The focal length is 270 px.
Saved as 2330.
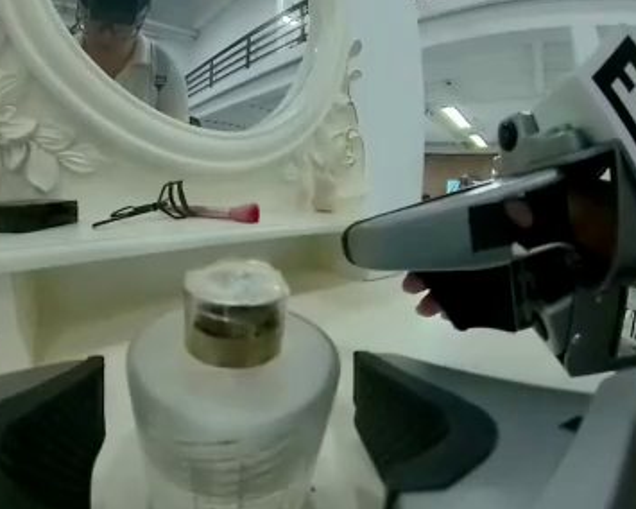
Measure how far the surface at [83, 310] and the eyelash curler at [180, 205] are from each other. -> Roughly 14.0 cm.
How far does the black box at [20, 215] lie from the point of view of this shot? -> 10.0 cm, roughly.
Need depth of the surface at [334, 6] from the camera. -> That's 39.0 cm.
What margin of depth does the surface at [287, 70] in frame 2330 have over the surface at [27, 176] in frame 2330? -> 301.3 cm, approximately.
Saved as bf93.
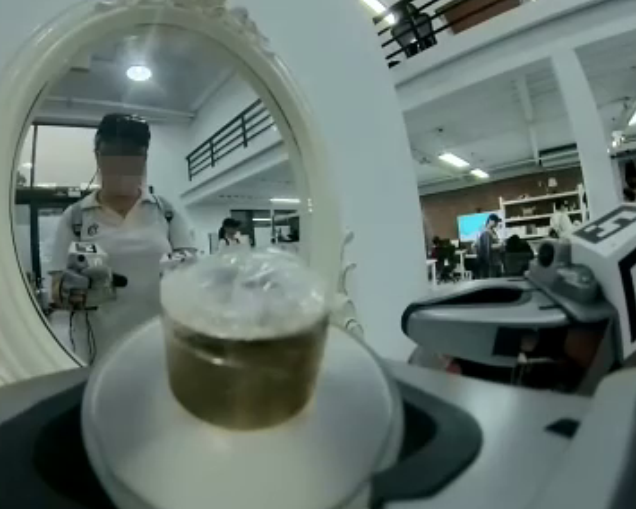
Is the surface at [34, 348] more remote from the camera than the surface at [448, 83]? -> Nope.
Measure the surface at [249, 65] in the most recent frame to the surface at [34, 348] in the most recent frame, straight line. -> Around 51.7 cm.
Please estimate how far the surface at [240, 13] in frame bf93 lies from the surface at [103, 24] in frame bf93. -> The distance is about 22.7 cm.
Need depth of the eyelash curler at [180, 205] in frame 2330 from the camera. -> I'd estimate 22.0 cm.
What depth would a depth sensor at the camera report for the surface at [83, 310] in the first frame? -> Its depth is about 18.8 cm.
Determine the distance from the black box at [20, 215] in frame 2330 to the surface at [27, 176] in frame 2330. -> The distance is about 8.1 cm.
